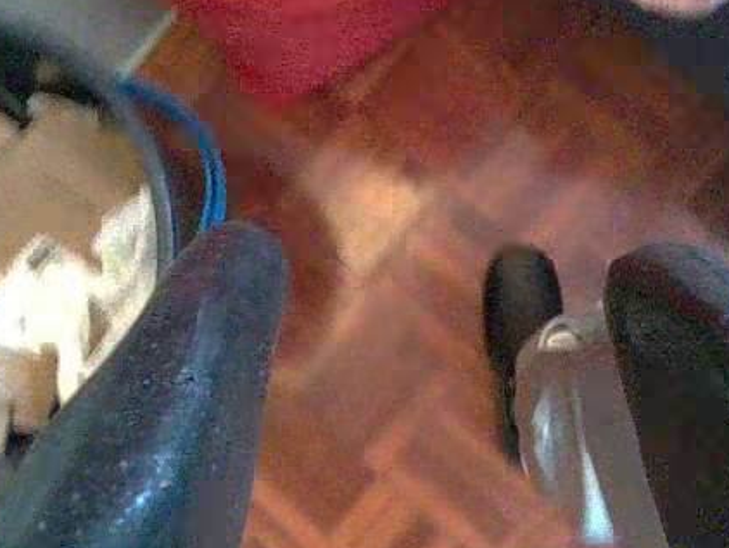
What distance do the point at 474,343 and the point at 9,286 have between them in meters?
0.379

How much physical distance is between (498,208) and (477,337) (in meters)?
0.120

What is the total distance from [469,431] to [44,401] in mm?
349

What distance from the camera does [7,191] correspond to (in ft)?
1.509

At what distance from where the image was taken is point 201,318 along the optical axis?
73mm

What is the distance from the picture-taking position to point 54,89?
0.443m

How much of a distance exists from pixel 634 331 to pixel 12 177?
17.76 inches

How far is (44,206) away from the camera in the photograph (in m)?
0.473

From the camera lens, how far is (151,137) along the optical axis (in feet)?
1.272

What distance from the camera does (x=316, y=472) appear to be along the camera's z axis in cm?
64.6

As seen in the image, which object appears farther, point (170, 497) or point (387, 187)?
point (387, 187)

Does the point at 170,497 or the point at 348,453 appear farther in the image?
the point at 348,453

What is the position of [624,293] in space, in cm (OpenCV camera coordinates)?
(3.7, 0.3, 9.7)

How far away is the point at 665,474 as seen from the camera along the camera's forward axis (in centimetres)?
8.4

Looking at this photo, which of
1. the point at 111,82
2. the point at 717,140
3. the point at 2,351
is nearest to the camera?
the point at 111,82

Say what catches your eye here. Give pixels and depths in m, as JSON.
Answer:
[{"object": "dark round bin", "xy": [161, 201], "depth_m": 0.396}, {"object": "parquet floor", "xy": [393, 458], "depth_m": 0.641}]

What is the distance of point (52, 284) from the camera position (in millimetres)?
506

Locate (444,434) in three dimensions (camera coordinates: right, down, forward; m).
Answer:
(0.072, 0.145, 0.636)
